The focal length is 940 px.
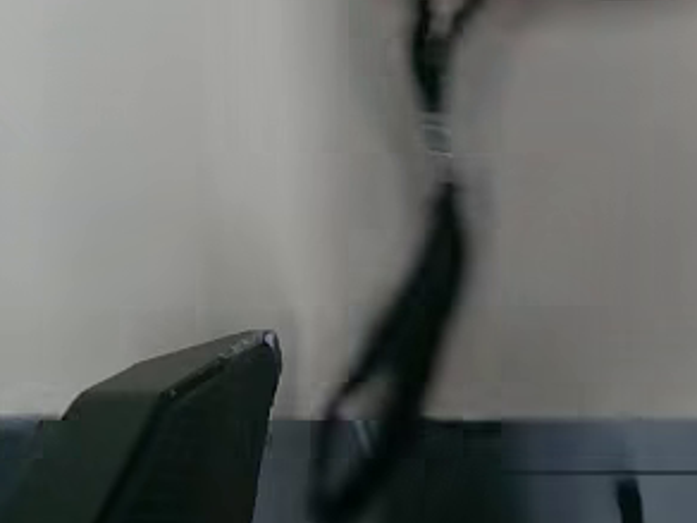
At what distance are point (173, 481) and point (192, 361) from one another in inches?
0.69

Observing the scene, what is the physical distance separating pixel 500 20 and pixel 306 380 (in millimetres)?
52

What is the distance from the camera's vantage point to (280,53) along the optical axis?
0.12 m

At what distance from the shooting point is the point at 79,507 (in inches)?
2.64

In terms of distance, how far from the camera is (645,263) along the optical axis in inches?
4.41

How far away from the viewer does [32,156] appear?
0.13 m

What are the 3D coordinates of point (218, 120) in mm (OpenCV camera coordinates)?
(-15, -17, 119)

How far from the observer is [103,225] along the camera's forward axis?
12.5 centimetres

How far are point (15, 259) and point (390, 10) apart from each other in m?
0.06

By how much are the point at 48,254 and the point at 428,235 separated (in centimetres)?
4.9

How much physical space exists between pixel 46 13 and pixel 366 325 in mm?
56

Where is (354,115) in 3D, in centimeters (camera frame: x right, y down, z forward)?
(0.1, -1.8, 11.4)

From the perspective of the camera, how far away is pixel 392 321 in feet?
0.39

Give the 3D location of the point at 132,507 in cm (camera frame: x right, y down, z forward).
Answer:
(-1.5, 1.7, 6.8)

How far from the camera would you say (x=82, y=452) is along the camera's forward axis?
72mm

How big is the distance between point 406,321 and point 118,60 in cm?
4.8

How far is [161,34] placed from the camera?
12.0 centimetres

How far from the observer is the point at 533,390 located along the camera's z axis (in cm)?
11.9
